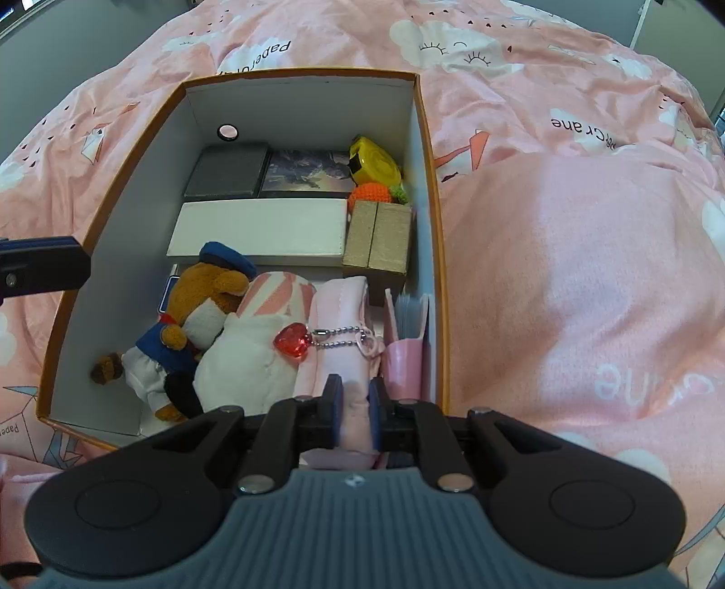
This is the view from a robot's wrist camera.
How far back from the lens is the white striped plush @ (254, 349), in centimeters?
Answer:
About 18.1 centimeters.
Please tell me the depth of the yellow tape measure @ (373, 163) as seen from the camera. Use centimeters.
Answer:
About 28.7 centimeters.
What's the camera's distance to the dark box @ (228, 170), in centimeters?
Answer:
About 29.1 centimeters.
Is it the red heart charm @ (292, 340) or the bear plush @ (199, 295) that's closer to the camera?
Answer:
The red heart charm.
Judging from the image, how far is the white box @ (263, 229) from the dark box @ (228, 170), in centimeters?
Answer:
About 8.4 centimeters.
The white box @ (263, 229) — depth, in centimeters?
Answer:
About 26.6 centimeters.
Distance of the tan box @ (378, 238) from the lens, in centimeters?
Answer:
About 22.5 centimeters.
